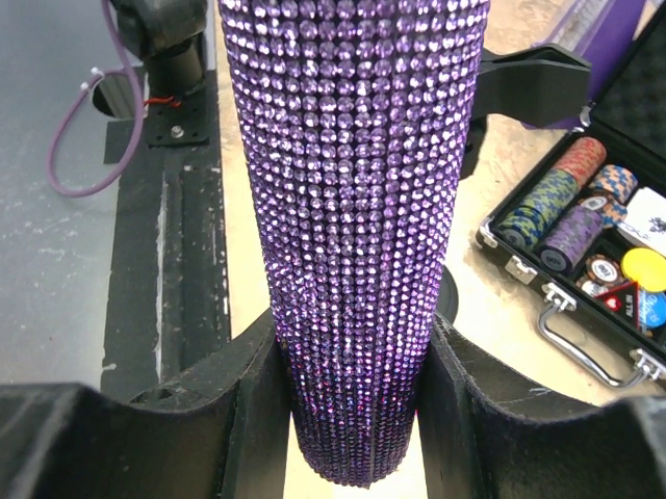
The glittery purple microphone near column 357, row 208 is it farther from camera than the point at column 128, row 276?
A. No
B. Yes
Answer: A. No
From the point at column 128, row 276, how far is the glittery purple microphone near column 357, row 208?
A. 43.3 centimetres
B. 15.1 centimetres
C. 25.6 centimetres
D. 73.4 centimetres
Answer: A. 43.3 centimetres
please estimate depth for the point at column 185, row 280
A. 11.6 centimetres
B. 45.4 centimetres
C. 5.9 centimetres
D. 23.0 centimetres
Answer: B. 45.4 centimetres
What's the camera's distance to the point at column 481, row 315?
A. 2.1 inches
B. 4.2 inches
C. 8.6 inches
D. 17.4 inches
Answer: D. 17.4 inches
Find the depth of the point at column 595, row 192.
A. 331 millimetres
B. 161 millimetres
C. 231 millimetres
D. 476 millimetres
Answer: D. 476 millimetres
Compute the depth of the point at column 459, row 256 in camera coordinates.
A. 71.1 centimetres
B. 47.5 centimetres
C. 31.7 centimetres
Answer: B. 47.5 centimetres
